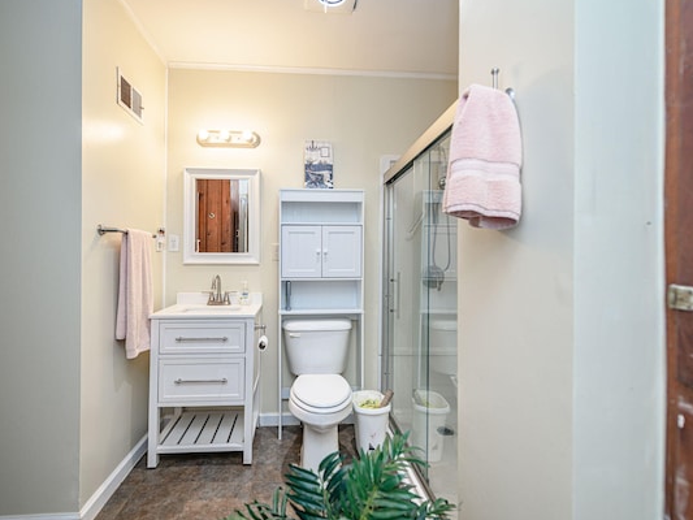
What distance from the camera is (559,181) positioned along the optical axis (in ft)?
2.29

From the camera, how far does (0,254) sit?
1355mm

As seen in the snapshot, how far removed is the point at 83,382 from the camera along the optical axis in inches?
56.2

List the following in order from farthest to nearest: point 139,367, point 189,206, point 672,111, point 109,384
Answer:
point 189,206, point 139,367, point 109,384, point 672,111

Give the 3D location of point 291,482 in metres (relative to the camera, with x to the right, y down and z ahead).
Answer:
(-0.14, 0.55, 0.83)

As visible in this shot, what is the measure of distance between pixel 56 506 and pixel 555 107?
7.44 ft

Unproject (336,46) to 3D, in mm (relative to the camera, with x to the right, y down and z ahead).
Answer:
(-76, -1383, 2184)

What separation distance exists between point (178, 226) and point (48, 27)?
123cm

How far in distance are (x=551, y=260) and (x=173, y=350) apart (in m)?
1.88

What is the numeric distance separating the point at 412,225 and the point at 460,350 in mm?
1103

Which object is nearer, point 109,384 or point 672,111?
point 672,111

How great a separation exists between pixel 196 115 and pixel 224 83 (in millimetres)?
299

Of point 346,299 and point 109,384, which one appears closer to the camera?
point 109,384

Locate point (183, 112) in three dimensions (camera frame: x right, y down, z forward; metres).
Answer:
(-1.16, -1.05, 2.34)

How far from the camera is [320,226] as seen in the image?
2257mm

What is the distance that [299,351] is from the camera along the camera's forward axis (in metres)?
2.24

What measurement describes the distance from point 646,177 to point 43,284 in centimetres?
201

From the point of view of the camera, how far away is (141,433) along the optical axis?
78.2 inches

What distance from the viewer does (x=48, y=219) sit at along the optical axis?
54.3 inches

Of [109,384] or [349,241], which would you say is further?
[349,241]

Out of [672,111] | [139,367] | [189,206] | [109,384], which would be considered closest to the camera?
[672,111]

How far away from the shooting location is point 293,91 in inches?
96.0

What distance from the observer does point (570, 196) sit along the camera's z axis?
67cm
